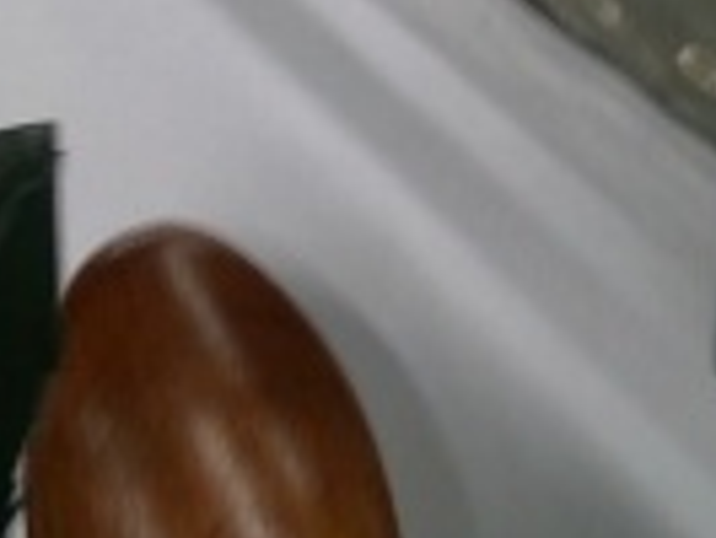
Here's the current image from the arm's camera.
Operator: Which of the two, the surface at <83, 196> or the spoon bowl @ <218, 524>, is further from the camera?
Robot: I think the surface at <83, 196>.
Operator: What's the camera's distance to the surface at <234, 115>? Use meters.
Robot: 0.166 meters, roughly.
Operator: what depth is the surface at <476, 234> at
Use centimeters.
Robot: Maybe 15.0 centimeters.
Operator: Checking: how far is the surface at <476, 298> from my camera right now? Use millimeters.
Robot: The depth is 147 millimeters.
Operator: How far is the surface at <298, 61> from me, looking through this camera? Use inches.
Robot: About 6.6 inches from the camera.
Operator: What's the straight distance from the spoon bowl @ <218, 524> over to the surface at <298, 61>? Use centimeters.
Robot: It's about 7.2 centimeters.
